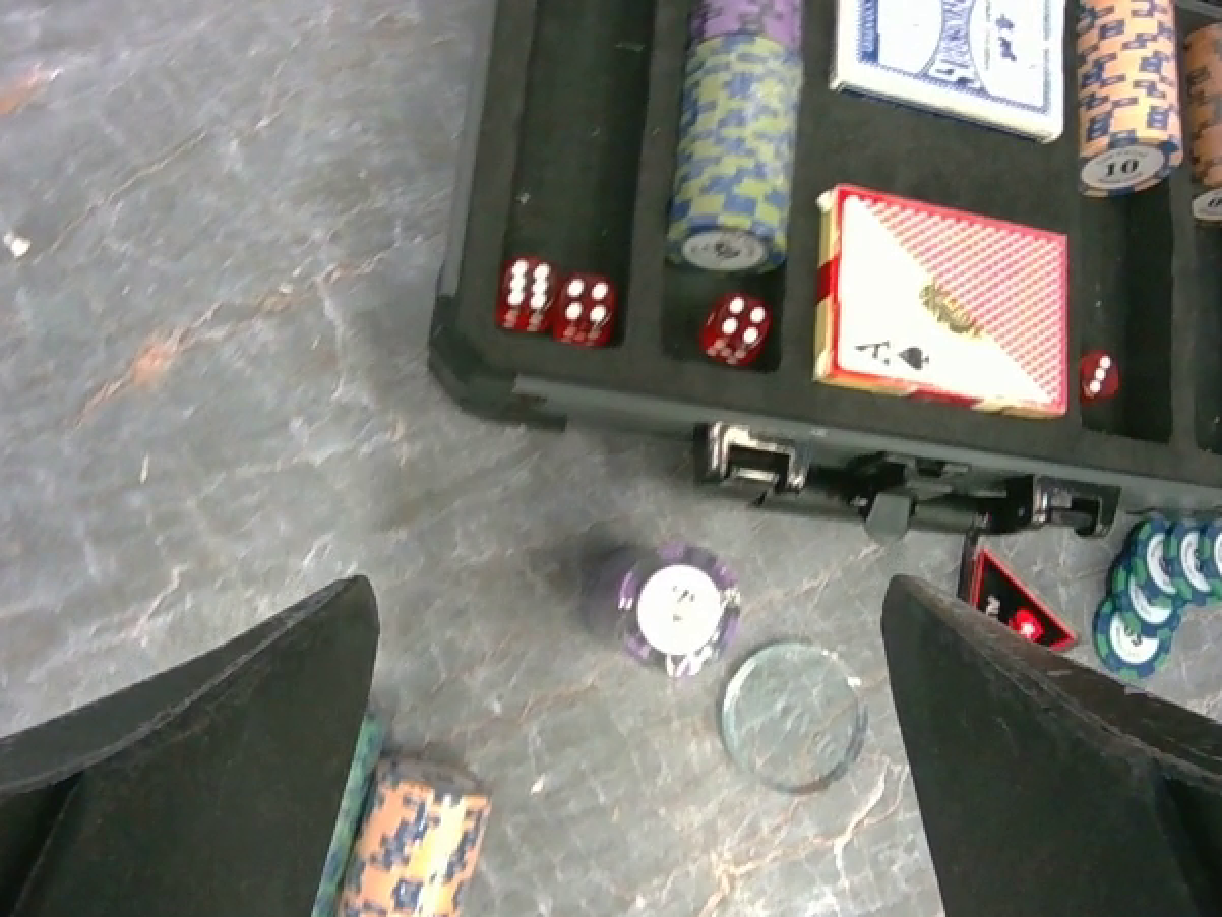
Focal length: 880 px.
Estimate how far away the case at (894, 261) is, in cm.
31.6
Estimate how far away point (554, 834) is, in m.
0.319
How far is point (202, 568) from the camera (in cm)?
29.8
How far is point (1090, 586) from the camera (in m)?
0.382
